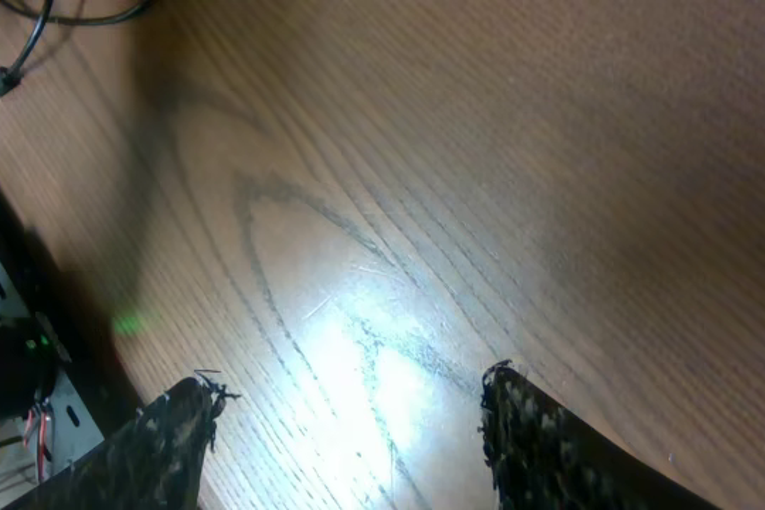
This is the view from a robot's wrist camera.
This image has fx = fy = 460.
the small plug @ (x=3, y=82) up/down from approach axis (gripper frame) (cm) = up 4.4
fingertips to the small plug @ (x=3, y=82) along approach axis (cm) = 30.8
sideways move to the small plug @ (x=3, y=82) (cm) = left 26.5
